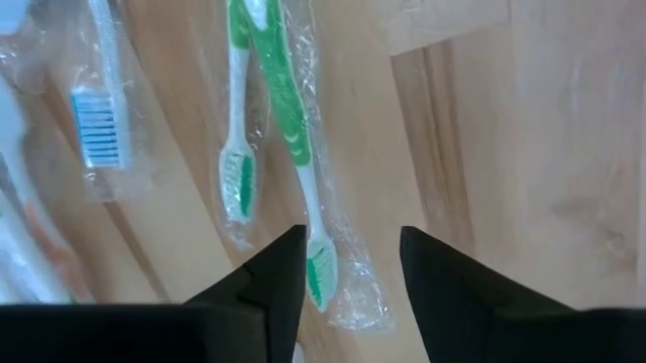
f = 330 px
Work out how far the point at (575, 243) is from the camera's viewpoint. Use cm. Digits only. 14.1
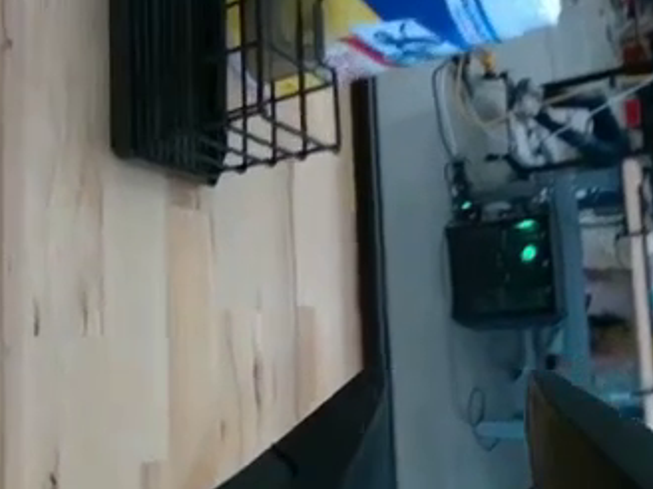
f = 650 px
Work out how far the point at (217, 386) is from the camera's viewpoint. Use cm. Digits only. 41.3
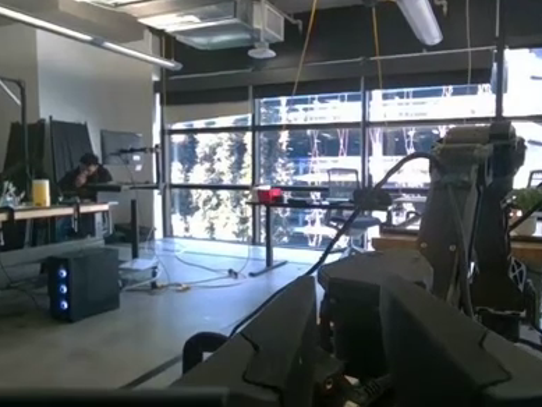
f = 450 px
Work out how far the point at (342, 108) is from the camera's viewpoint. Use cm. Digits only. 502.9
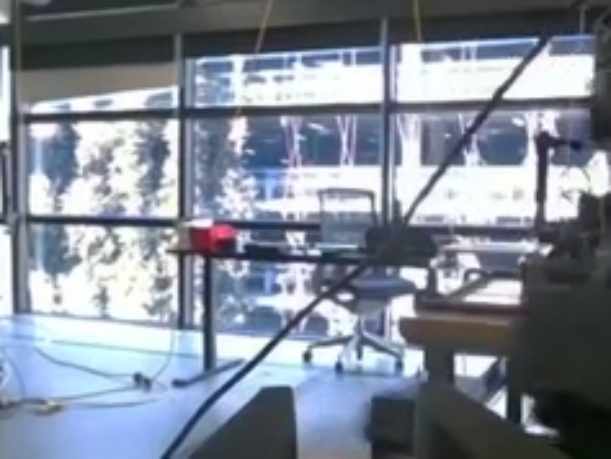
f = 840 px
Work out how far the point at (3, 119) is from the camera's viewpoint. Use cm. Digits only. 583.6
